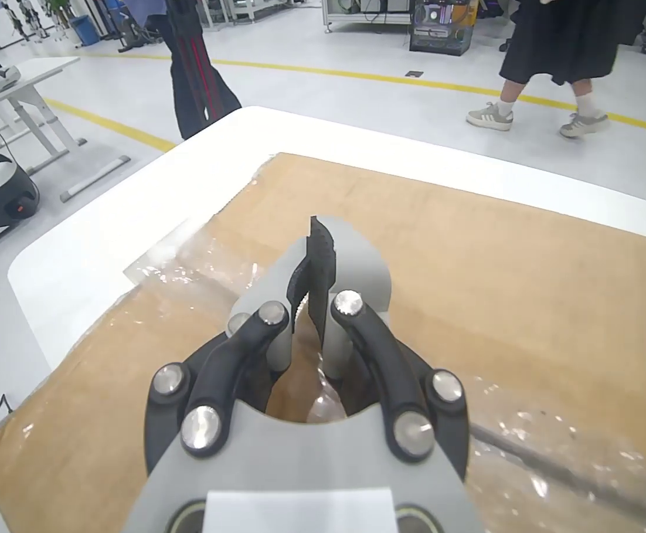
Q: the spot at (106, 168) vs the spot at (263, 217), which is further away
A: the spot at (106, 168)
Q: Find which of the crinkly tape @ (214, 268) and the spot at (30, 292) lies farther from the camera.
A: the spot at (30, 292)
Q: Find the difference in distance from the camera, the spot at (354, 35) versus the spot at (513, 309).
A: 251.2 centimetres
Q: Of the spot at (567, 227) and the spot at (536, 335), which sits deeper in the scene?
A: the spot at (567, 227)
